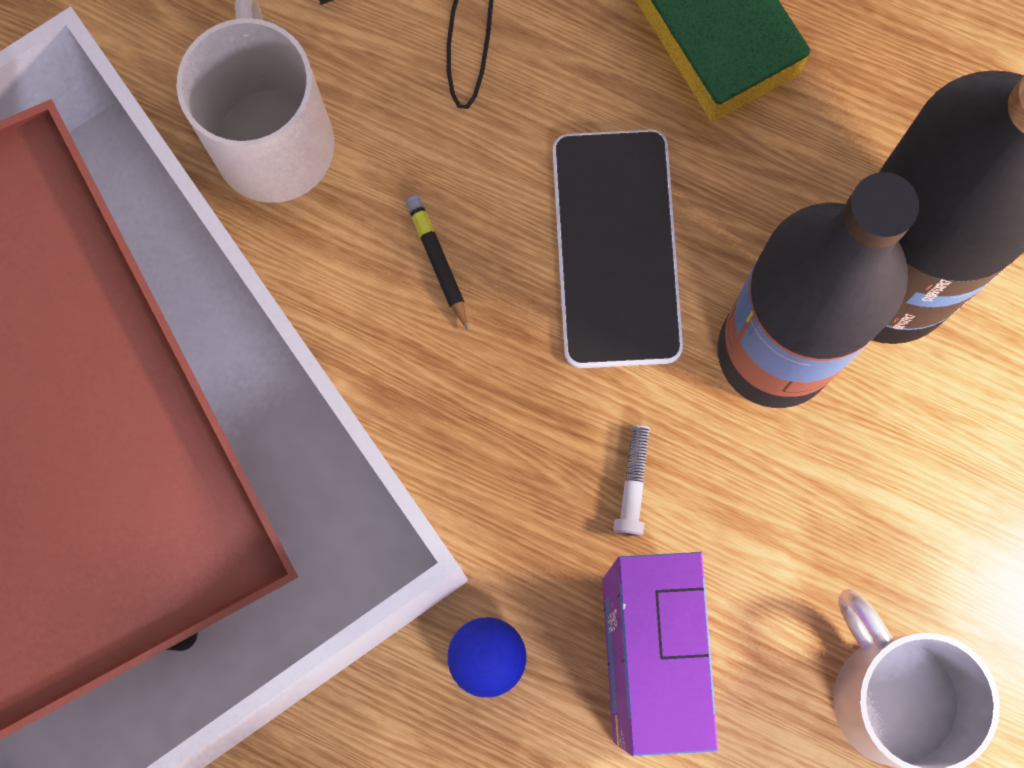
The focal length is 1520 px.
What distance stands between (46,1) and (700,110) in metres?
0.44

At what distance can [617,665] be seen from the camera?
831 mm

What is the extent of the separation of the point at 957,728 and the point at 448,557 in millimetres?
331

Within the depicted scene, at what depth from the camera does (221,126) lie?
100.0 cm

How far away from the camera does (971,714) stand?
35.08 inches

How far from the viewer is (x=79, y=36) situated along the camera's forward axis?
2.916 feet

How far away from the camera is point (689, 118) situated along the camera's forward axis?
3.285 ft

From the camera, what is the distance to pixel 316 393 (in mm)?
966

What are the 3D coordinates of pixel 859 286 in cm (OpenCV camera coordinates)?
(16.9, -4.7, 74.2)

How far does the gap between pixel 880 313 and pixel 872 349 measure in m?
0.21

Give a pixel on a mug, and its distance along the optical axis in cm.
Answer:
[255,101], 100.3 cm

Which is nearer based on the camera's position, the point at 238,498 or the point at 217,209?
the point at 238,498

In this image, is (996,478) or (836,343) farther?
(996,478)

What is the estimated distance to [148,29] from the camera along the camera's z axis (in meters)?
1.02

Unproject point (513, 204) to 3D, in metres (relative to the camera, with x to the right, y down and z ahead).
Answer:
(0.001, -0.117, 0.991)

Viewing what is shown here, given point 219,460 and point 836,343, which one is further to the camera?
point 219,460

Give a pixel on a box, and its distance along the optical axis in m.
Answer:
[659,655], 0.759 m

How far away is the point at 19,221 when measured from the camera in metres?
0.86

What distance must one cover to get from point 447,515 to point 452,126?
257 millimetres
